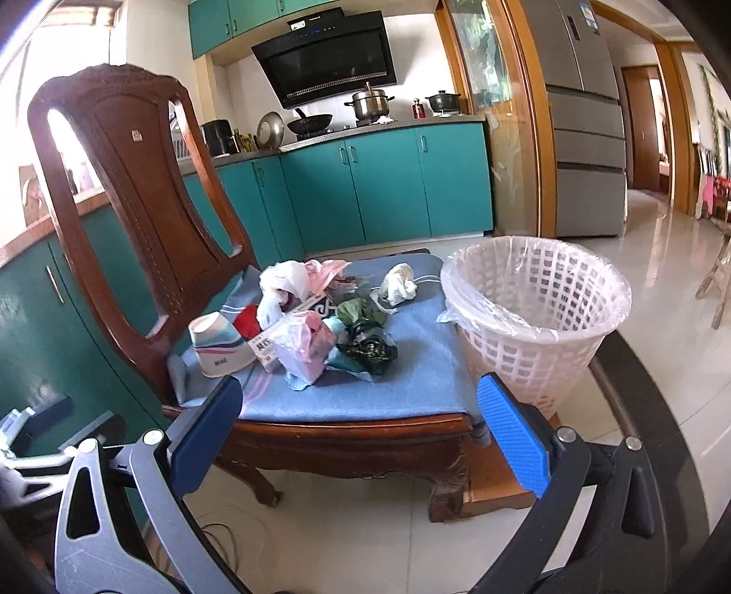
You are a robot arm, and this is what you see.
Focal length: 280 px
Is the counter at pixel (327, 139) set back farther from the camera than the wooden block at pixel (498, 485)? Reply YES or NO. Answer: YES
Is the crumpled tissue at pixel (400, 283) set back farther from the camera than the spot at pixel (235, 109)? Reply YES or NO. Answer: NO
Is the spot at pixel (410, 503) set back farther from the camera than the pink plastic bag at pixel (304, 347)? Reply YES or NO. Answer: YES
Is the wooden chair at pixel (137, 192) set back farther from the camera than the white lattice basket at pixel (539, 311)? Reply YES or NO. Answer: NO
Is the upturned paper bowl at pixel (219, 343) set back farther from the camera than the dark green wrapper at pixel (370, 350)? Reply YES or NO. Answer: YES
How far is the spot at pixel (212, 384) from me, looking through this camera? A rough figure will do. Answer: 0.35 m or so.
